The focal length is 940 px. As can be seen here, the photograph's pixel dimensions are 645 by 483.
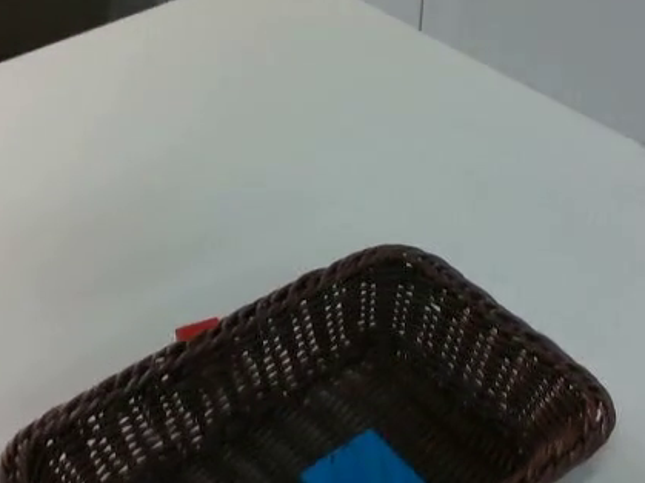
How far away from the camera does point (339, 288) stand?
580mm

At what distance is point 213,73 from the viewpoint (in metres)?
0.898

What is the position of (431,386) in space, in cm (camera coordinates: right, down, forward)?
(6.9, 9.2, 58.8)

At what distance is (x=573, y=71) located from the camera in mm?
833

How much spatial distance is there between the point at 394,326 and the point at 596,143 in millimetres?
309

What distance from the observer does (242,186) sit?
763mm

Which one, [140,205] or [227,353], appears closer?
[227,353]

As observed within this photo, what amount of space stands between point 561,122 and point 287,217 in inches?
10.75

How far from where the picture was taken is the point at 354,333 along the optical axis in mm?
603

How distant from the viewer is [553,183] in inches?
30.35

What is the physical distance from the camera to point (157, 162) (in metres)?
0.788

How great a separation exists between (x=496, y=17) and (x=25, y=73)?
43.7 cm

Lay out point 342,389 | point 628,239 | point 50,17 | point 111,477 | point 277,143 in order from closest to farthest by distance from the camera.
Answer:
point 111,477 → point 342,389 → point 628,239 → point 277,143 → point 50,17

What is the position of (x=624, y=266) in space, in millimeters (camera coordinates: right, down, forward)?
(221, 19, 694)

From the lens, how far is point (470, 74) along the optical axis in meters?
0.899

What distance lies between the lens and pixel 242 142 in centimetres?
81.2

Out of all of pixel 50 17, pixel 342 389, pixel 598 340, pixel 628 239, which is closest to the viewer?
pixel 342 389

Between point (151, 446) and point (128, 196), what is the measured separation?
27.7cm

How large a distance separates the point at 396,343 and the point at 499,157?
0.831ft

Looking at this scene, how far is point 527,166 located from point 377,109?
0.483 feet

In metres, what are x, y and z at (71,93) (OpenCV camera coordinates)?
(-0.228, -0.134, 0.868)

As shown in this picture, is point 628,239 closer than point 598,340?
No
